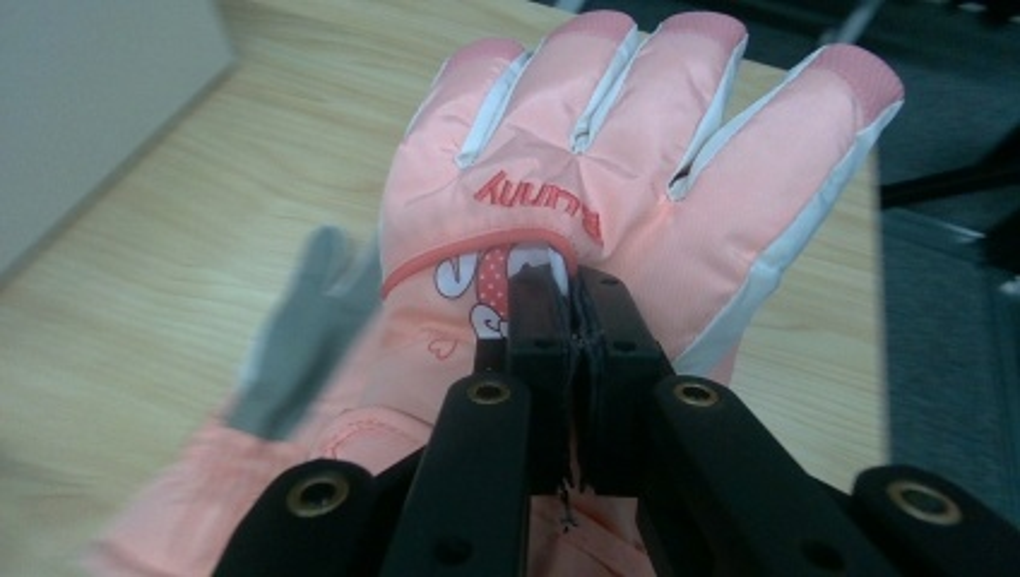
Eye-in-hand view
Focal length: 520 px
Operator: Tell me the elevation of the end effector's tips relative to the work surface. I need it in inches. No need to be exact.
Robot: Roughly 6 inches
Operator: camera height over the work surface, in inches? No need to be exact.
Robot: Roughly 10 inches
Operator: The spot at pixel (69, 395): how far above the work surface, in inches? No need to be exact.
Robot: Roughly 0 inches
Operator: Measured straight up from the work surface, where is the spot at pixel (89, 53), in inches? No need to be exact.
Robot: Roughly 3 inches
